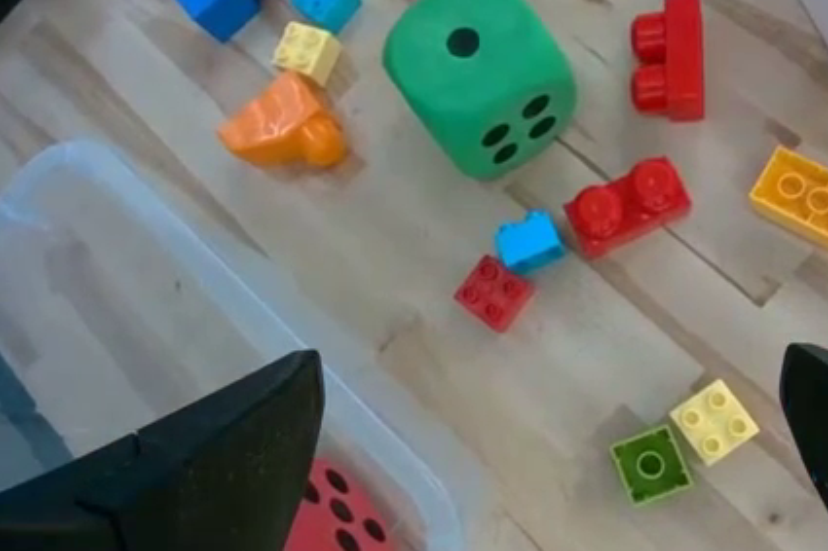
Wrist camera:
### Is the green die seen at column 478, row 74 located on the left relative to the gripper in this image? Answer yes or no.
Yes.

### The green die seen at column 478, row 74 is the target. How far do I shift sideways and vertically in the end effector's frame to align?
Go 2.6 cm left and 3.9 cm up.

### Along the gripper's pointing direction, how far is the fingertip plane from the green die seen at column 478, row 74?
The green die seen at column 478, row 74 is 23.2 cm ahead.

